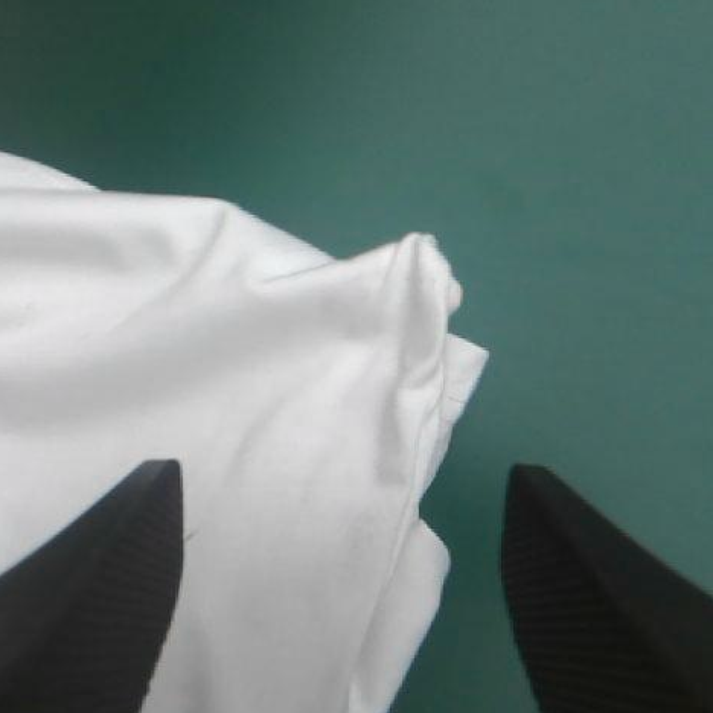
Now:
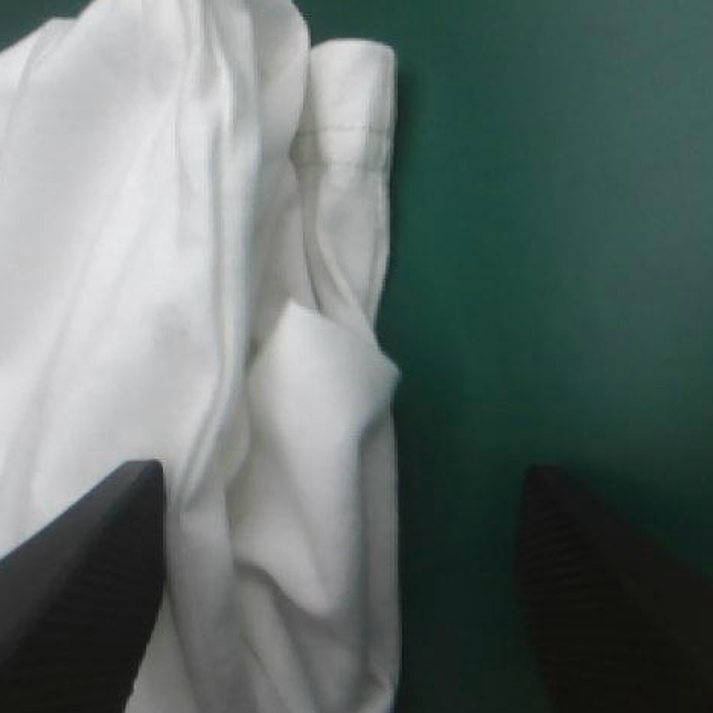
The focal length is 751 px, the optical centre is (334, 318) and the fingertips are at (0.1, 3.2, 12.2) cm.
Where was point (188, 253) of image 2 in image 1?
[390, 486]
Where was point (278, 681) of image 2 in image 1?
out of view
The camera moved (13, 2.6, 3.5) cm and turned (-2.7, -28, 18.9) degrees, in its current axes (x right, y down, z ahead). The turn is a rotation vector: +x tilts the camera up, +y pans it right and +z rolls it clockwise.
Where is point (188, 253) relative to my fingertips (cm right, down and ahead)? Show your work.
Same point in image 1: (390, 486)
Lens distortion: small
Without the rotation = (390, 486) rotated by (2.7, 28, -18.9) degrees = (859, 377)
Parallax in x = 859 − 188 = 671 px
Pixels from centre = 859 − 334 = 525 px
Depth = (focal length × move right − pixels from centre × move ahead) ÷ parallax = (751 × 13 − 525 × 3.5) ÷ 671 = (9763 − 1837.5) ÷ 671 = 7925.5 ÷ 671 = 11.8 cm
Right of the camera = (x − centre x) × depth ÷ focal length = (188 − 334) × 11.8 ÷ 751 = -2.3 cm
Down from the camera = (y − centre y) × depth ÷ focal length = (253 − 318) × 11.8 ÷ 751 = -1.0 cm
From the fingertips = (right, down, depth) − fingertips = (-2.3, -1.0, 11.8) − (0.1, 3.2, 12.2) = (-2.4, -4.2, -0.4) cm
Would the fingertips close on that exact spot? no
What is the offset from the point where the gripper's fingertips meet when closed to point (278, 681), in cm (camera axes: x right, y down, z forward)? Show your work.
Same point in image 1: out of view, so can't triangulate
Depth ≈ 12.6 cm
Right of the camera = (x − centre x) × depth ÷ focal length = (278 − 334) × 12.6 ÷ 751 = -0.9 cm
Down from the camera = (y − centre y) × depth ÷ focal length = (681 − 318) × 12.6 ÷ 751 = 6.1 cm
From the fingertips = (right, down, depth) − fingertips = (-0.9, 6.1, 12.6) − (0.1, 3.2, 12.2) = (-1.0, 2.9, 0.4) cm
Would the fingertips close on that exact spot? no
